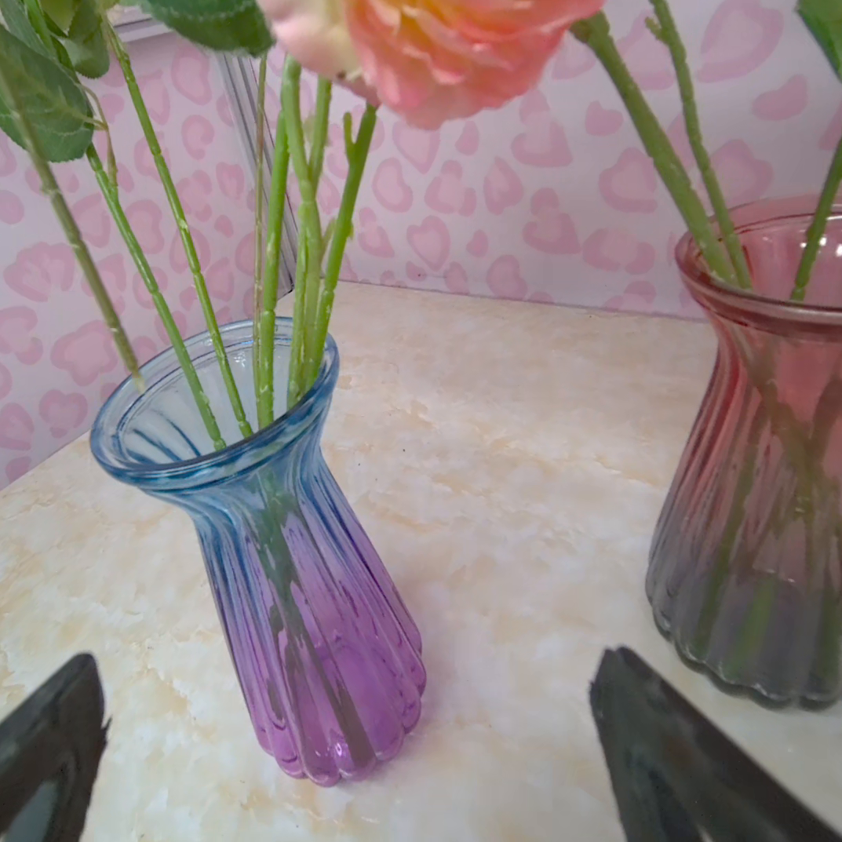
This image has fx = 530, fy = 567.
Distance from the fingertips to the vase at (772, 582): 23.9 centimetres.
